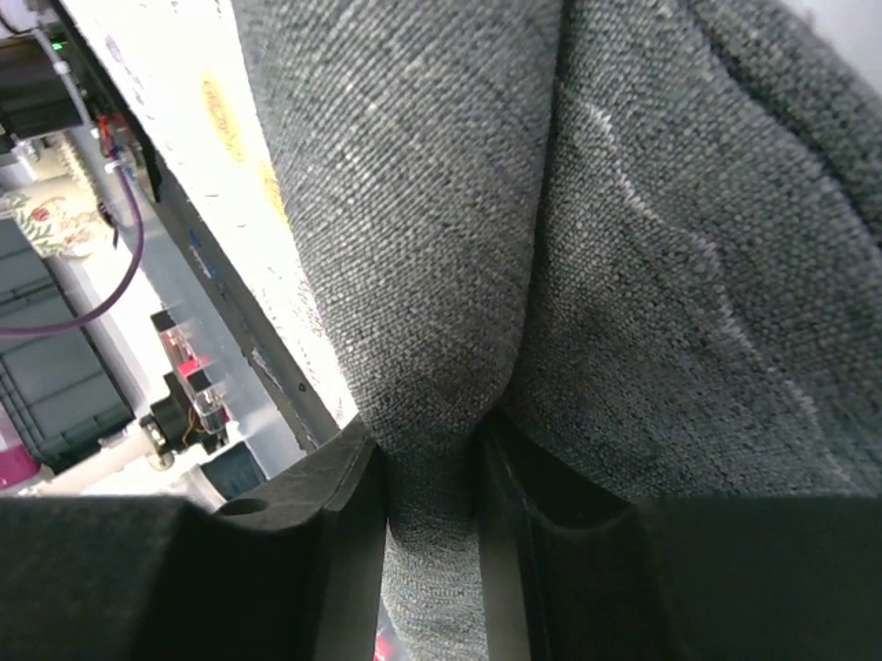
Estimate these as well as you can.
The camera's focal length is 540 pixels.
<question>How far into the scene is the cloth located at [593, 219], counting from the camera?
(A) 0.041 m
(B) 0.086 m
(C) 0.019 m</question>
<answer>B</answer>
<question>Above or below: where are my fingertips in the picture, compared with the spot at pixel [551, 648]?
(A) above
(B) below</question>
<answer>A</answer>
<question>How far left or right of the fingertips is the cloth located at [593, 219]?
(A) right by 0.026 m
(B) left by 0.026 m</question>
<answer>A</answer>
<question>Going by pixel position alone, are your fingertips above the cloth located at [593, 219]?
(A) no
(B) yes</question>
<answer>A</answer>
